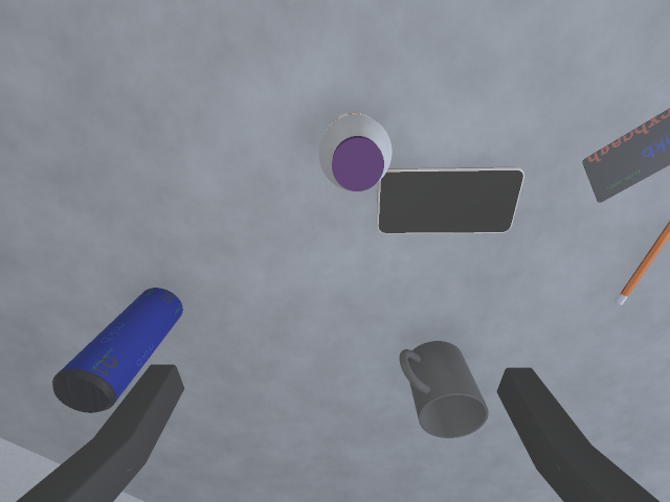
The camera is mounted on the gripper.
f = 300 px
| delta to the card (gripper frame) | 28.1 cm right; 2.2 cm up; 23.7 cm forward |
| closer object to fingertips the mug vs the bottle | The bottle |
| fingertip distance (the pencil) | 41.8 cm |
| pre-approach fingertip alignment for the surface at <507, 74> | 14.6 cm right; 9.2 cm up |
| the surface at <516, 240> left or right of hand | Right |
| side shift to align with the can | 20.5 cm left |
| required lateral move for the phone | Right |
